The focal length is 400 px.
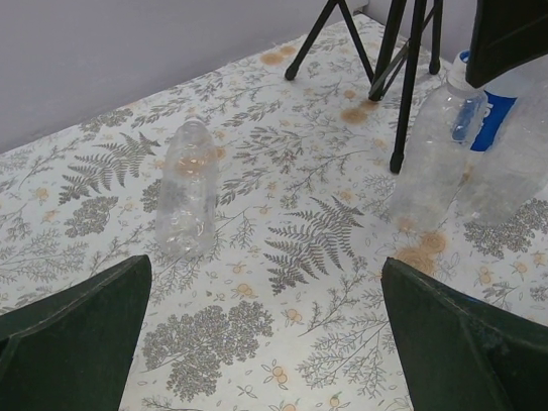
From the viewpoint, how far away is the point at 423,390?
111mm

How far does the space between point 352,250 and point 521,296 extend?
0.611 ft

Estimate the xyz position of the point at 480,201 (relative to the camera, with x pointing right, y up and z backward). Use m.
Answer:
(0.251, 0.005, -0.480)

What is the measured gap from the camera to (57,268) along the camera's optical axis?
440mm

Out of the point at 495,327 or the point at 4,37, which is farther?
the point at 4,37

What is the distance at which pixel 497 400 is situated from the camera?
0.245 feet

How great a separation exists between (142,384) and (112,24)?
477mm

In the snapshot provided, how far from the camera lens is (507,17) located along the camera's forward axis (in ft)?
0.791

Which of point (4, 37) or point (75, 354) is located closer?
point (75, 354)

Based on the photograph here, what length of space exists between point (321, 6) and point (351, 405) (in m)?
0.716

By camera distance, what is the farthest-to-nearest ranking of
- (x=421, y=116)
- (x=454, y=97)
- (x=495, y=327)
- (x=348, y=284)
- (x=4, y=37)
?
(x=4, y=37) → (x=348, y=284) → (x=421, y=116) → (x=454, y=97) → (x=495, y=327)

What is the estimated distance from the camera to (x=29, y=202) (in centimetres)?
50.0

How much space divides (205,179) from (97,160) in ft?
0.530

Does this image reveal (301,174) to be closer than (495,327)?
No

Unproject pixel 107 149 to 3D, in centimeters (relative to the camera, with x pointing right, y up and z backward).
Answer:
(-23.7, 7.9, -56.3)

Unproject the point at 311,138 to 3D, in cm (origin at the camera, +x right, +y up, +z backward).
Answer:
(5.4, 9.6, -58.0)

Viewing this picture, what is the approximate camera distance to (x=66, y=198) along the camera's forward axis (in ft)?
1.656

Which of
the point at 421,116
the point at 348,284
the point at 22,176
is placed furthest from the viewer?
the point at 22,176

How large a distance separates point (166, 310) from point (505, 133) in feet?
1.298

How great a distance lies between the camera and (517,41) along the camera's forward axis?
0.250 metres

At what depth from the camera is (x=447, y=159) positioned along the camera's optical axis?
0.383m

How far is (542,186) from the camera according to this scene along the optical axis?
0.432 m

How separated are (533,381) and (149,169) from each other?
0.526 m
